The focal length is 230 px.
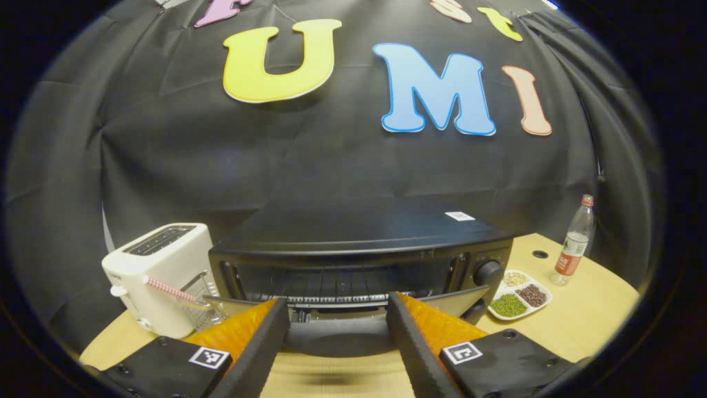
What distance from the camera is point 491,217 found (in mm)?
618

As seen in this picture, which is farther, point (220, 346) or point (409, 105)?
point (409, 105)

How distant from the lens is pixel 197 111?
45.7cm

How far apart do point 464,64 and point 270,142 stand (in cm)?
68.4

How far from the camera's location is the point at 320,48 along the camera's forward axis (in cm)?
48.0

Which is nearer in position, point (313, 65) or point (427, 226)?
point (427, 226)

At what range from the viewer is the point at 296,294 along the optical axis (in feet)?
1.157

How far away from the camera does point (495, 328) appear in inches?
10.74

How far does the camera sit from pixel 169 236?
0.993 ft

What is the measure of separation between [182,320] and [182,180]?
43.5 centimetres

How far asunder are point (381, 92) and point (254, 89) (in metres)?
0.337

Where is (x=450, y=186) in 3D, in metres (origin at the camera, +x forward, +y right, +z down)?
(0.590, 0.278, -0.041)

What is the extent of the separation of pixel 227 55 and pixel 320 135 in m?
0.425

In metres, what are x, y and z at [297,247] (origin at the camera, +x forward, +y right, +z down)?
(0.216, -0.057, 0.057)

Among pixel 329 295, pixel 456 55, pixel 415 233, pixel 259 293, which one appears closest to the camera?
pixel 415 233

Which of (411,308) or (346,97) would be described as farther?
(346,97)

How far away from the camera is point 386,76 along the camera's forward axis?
0.526 meters

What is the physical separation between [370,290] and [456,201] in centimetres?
39.5

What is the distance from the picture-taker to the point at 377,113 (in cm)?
54.1

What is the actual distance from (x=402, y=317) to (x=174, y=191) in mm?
667

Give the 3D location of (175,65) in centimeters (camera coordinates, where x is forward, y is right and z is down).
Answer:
(41.4, -56.8, -51.3)

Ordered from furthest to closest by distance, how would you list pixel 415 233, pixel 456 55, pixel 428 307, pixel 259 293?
pixel 456 55, pixel 259 293, pixel 415 233, pixel 428 307

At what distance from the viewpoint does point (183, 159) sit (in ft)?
1.555
